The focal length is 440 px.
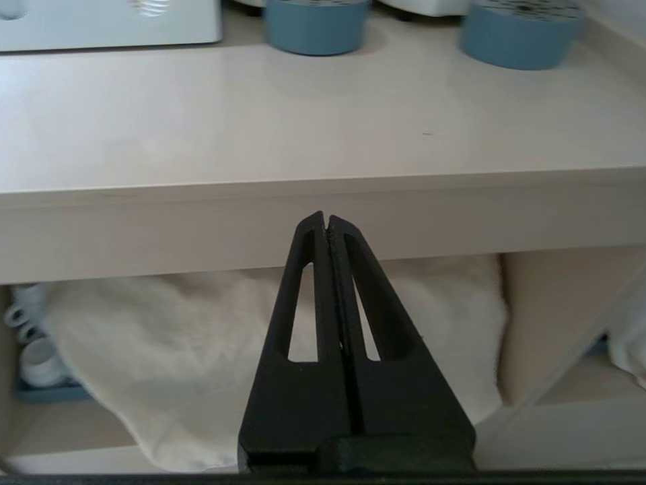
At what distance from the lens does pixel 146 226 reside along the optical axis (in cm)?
33.4

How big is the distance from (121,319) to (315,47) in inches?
17.67

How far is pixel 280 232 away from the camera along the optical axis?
36.2 cm

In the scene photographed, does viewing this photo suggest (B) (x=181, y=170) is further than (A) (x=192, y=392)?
No

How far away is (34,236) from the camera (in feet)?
1.050

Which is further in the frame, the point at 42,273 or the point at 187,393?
the point at 187,393

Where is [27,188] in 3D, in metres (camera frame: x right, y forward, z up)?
(-0.212, 0.296, 0.039)

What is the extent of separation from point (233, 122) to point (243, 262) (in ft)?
0.405

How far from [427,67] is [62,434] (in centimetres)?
72.6

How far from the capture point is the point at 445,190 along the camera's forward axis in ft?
1.179

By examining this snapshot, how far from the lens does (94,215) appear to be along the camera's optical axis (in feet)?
1.038

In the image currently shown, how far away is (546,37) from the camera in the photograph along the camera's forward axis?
478mm

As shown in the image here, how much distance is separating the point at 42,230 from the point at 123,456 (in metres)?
0.495

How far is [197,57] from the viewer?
0.469 m

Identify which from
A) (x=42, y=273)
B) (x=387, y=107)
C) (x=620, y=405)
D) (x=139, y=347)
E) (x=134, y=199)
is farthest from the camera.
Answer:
(x=620, y=405)

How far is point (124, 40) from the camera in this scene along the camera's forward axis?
0.461 m

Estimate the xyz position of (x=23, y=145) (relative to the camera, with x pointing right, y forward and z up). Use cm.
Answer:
(-24.1, 33.2, 7.8)

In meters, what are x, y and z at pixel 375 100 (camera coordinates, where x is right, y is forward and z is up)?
(0.049, 0.425, 0.137)

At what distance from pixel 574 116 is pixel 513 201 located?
121 millimetres

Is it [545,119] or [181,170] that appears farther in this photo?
[545,119]

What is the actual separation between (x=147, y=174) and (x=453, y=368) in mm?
590

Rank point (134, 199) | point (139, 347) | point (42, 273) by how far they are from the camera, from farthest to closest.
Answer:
point (139, 347) → point (42, 273) → point (134, 199)

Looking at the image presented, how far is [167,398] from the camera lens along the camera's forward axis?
65.6cm
